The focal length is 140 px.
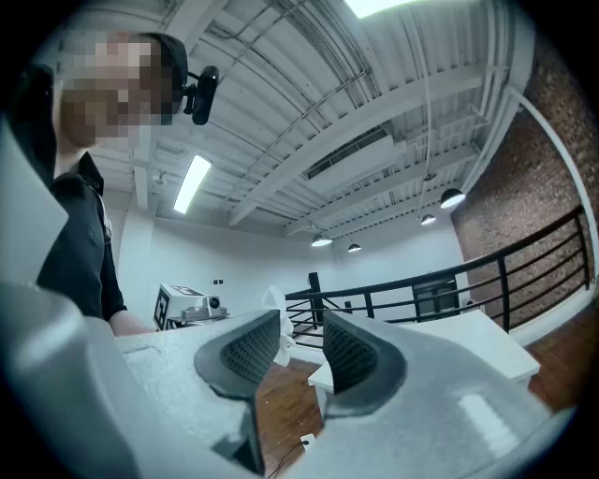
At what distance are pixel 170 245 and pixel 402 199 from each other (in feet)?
21.070

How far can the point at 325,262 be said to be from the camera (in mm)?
6374

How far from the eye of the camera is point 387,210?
4.460 metres

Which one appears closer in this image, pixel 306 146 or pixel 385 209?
pixel 306 146

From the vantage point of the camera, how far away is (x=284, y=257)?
450.8 cm

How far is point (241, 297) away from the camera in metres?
3.121

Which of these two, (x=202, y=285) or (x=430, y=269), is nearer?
(x=202, y=285)

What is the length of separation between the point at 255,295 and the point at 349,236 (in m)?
5.361

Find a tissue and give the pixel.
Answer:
(275,300)

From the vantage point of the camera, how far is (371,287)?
1.413 meters

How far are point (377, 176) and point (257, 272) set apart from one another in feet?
12.323

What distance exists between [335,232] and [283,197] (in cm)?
317.5

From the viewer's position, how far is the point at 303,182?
276.3 cm

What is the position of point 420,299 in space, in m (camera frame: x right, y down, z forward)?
(1.188, 0.567, 1.087)

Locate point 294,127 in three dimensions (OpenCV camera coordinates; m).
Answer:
(-0.066, -1.480, 1.544)

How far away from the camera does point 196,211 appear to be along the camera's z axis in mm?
2695

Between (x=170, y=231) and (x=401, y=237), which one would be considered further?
(x=401, y=237)

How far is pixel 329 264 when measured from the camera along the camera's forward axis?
665.8 cm
